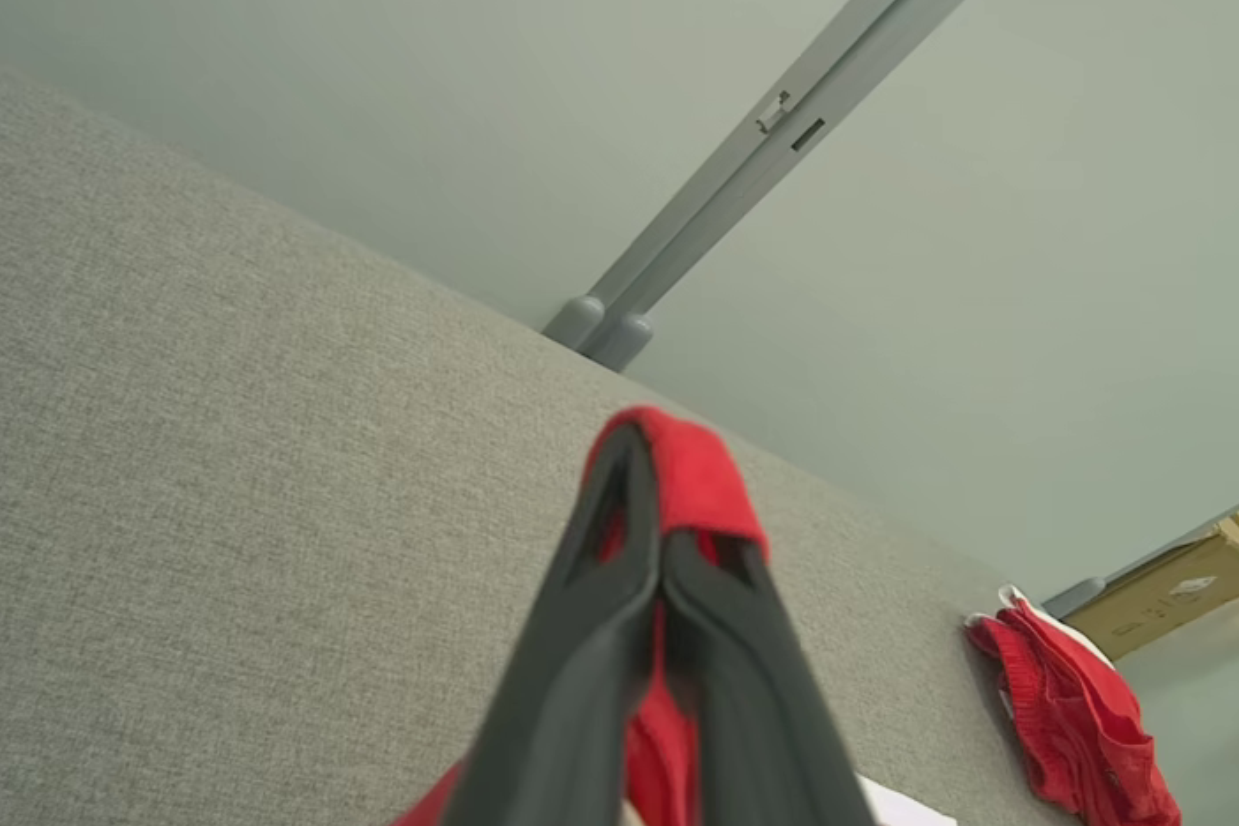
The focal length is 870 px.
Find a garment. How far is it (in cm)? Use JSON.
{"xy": [1091, 750], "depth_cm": 49.3}
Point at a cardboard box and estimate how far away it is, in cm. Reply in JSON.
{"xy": [1232, 559], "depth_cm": 130.6}
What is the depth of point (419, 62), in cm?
60.6
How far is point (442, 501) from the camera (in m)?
0.344
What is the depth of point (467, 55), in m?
0.607
